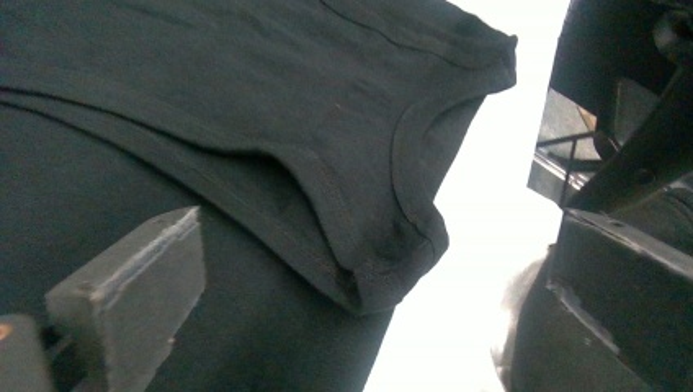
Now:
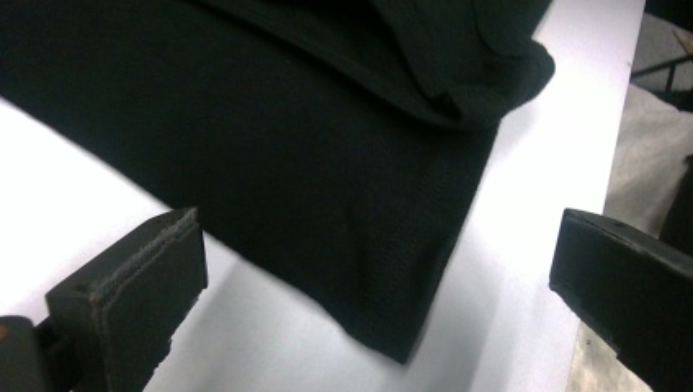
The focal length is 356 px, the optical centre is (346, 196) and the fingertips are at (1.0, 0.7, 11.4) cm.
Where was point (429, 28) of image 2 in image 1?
[345, 189]
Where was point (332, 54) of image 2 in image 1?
[255, 213]
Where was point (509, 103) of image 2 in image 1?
[404, 290]
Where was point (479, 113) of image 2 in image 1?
[377, 304]
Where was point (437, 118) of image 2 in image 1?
[342, 298]
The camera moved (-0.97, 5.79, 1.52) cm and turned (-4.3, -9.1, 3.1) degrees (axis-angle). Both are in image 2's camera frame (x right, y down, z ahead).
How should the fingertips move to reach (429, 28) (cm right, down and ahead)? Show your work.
In image 1: (345, 189)
Lens distortion: small
With the camera's turn undone = (345, 189) rotated by (4.3, 9.1, -3.1) degrees = (401, 160)
Disparity in y = 160 - 28 = 132 px
Pixels from centre = 160 - 196 = -36 px
Depth = (focal length × move down - pixels from centre × move ahead) / disparity = (356 × 5.79 - (-36) × 1.52) / 132 = (2061.24 - (-54.72)) / 132 = 2115.96 / 132 = 16.0 cm
Right of the camera = (x - centre x) × depth / focal length = (429 - 346) × 16.0 / 356 = 3.7 cm
Down from the camera = (y - centre y) × depth / focal length = (28 - 196) × 16.0 / 356 = -7.6 cm
From the fingertips = (right, down, depth) - fingertips = (3.7, -7.6, 16.0) - (1.0, 0.7, 11.4) = (2.7, -8.3, 4.6) cm
Between the fingers? no
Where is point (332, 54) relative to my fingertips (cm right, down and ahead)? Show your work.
In image 1: (255, 213)
Lens distortion: small
With the camera's turn undone = (255, 213) rotated by (4.3, 9.1, -3.1) degrees = (314, 189)
Disparity in y = 189 - 54 = 135 px
Pixels from centre = 189 - 196 = -7 px
Depth = (focal length × move down - pixels from centre × move ahead) / disparity = (356 × 5.79 - (-7) × 1.52) / 135 = (2061.24 - (-10.64)) / 135 = 2071.88 / 135 = 15.3 cm
Right of the camera = (x - centre x) × depth / focal length = (332 - 346) × 15.3 / 356 = -0.6 cm
Down from the camera = (y - centre y) × depth / focal length = (54 - 196) × 15.3 / 356 = -6.1 cm
From the fingertips = (right, down, depth) - fingertips = (-0.6, -6.1, 15.3) - (1.0, 0.7, 11.4) = (-1.6, -6.8, 3.9) cm
Between the fingers? no
